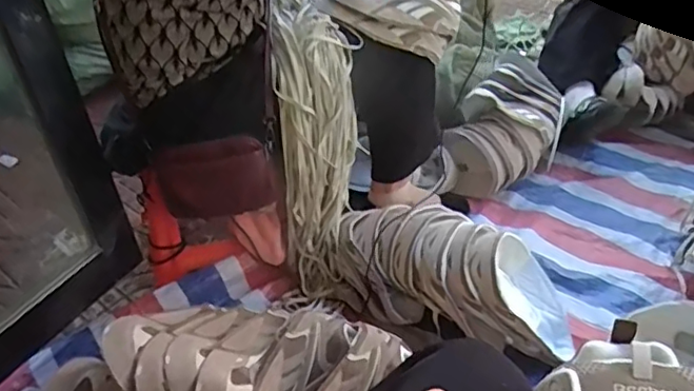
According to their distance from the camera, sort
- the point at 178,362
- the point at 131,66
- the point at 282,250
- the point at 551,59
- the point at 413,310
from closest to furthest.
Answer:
the point at 178,362, the point at 131,66, the point at 413,310, the point at 282,250, the point at 551,59

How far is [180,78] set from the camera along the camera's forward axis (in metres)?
0.934

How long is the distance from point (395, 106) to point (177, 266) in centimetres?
52.9

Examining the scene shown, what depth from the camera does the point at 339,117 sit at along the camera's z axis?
102.0cm

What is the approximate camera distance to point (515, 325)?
0.942 m

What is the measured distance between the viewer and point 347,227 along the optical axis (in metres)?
1.118

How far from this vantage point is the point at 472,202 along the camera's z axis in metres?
1.390

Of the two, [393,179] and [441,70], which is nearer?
[393,179]

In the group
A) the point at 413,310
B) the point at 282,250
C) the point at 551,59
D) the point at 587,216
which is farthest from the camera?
the point at 551,59

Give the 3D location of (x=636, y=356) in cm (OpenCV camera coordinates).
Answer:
(18.9, 10.5, 38.7)

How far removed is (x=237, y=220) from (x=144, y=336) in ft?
1.297

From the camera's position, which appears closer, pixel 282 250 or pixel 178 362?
pixel 178 362

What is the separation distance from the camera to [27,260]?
4.146ft

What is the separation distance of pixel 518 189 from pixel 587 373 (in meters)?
1.088

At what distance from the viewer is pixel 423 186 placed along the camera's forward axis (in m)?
1.444

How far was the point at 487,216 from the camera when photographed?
1.337 meters

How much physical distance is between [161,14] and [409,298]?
631mm

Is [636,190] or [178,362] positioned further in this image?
[636,190]

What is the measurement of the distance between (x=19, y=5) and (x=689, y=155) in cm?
157.0

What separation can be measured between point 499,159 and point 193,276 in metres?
0.733

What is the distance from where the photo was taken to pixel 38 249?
4.344 feet

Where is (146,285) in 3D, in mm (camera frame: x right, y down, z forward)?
(-418, 187, 1235)

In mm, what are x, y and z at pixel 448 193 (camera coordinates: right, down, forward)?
(245, -5, 1432)
